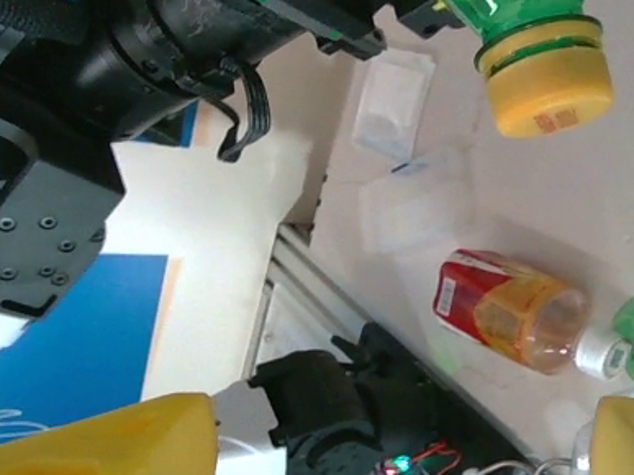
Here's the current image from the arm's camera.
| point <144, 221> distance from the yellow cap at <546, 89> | 60.7 cm |
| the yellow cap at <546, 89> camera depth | 14.2 cm |
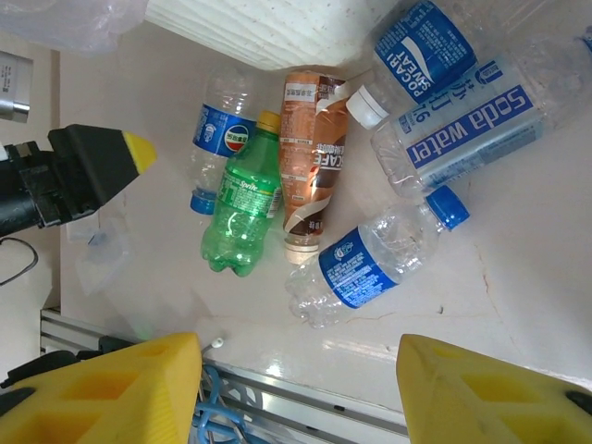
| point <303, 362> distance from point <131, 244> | 30.8 cm |
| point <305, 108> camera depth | 29.2 cm |
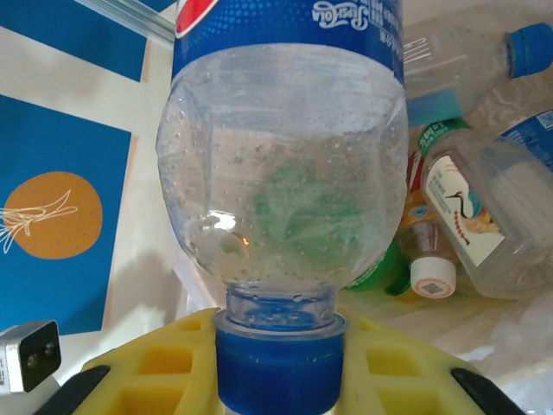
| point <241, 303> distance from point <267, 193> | 2.4 cm |
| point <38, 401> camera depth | 27.0 cm |
